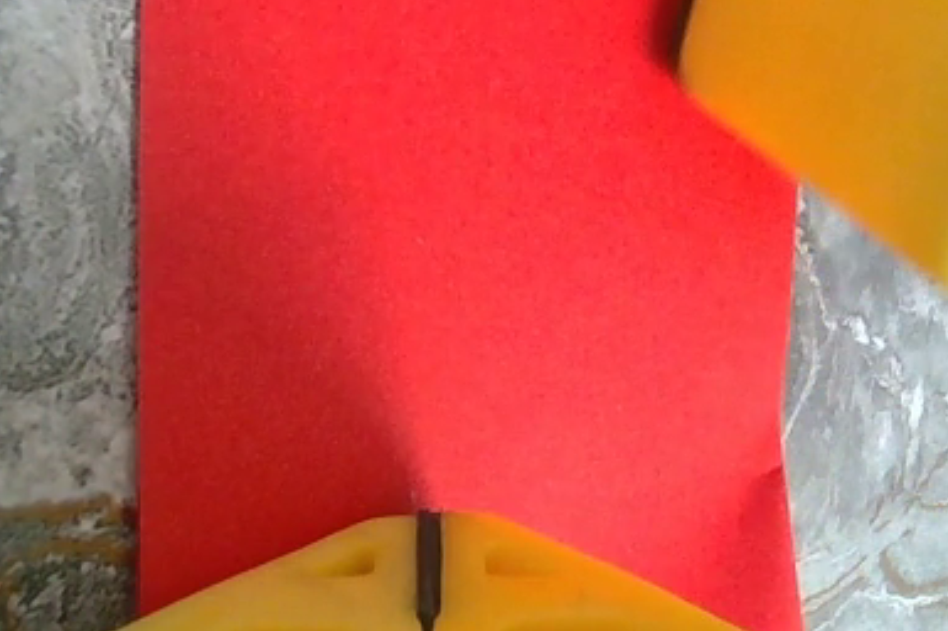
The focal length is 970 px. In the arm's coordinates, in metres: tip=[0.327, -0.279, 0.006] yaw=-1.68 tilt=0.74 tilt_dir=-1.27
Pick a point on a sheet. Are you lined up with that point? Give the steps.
Sheet: pixel (446, 112)
Where the gripper would land, going straight down: (410, 564)
Error right in the image ≈ 0.004 m
Error up in the image ≈ 0.044 m
Image right, in the arm's axes = (cos(yaw), sin(yaw)) = (cos(-1.68), sin(-1.68)) = (-0.109, -0.994)
Image up, in the arm's axes = (-sin(yaw), cos(yaw)) = (0.994, -0.109)
Move = error right · image right + error up · image up = 0.004 · (-0.109, -0.994) + 0.044 · (0.994, -0.109) = (0.043, -0.009) m
New position = tip + move = (0.327, -0.279) + (0.043, -0.009) = (0.370, -0.288) m
Distance to move = √(0.043² + (-0.009)²) = 0.044 m
Lined up (within 0.02 m)? 0.044 ≥ 0.02, so no
